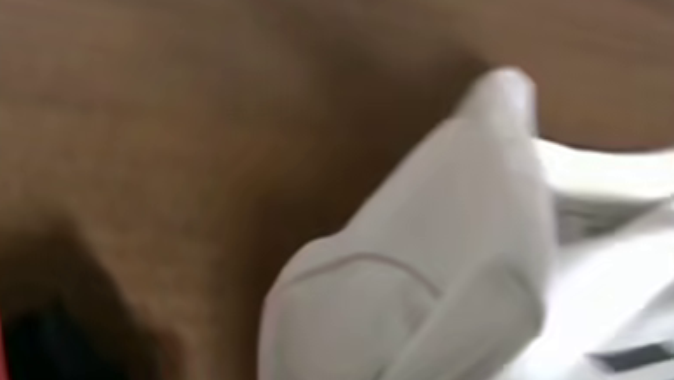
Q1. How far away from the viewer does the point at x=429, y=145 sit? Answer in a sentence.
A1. Measured from the camera, the point at x=429, y=145 is 22.9 centimetres away.

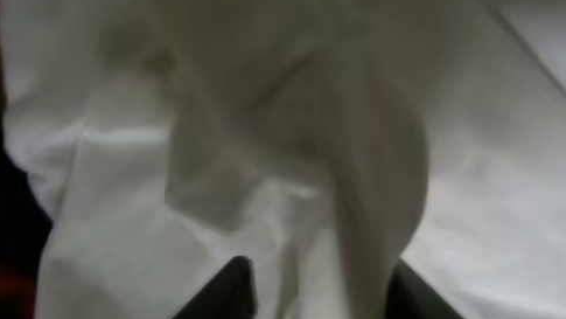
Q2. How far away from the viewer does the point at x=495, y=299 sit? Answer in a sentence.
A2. Measured from the camera, the point at x=495, y=299 is 12.2 centimetres away.

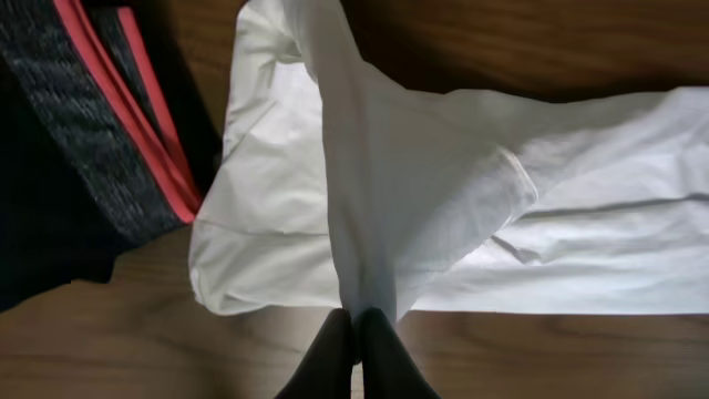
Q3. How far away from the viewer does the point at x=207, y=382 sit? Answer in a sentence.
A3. Measured from the camera, the point at x=207, y=382 is 33.4 centimetres away.

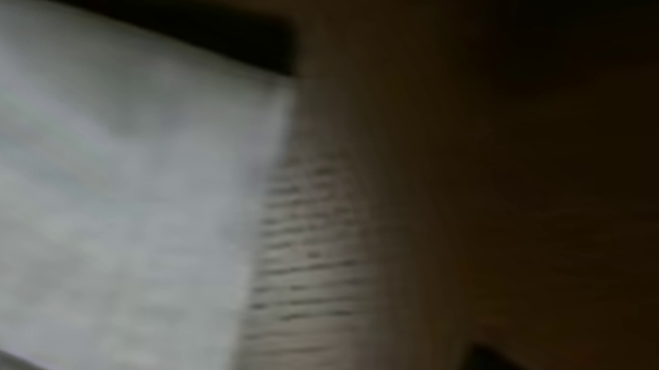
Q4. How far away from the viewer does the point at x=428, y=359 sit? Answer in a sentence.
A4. Measured from the camera, the point at x=428, y=359 is 17.4 centimetres away.

